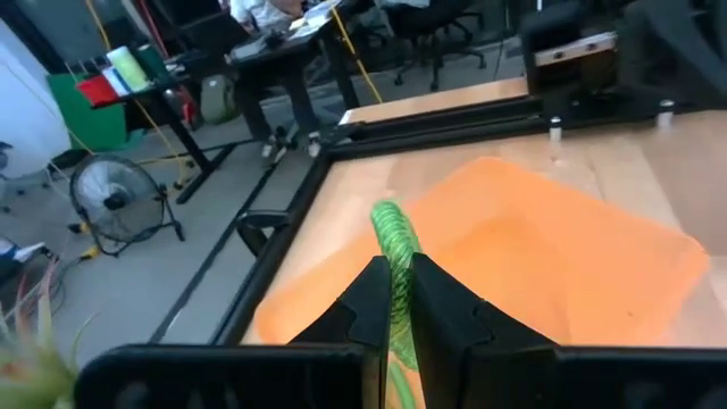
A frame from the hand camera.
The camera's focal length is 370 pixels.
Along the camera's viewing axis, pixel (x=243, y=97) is 2.299 metres out.
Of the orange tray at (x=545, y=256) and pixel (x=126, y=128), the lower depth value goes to the orange tray at (x=545, y=256).
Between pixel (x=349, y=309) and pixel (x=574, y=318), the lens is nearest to pixel (x=349, y=309).
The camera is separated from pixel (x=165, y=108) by 2.566 metres.
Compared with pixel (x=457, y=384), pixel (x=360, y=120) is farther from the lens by 0.576 metres.
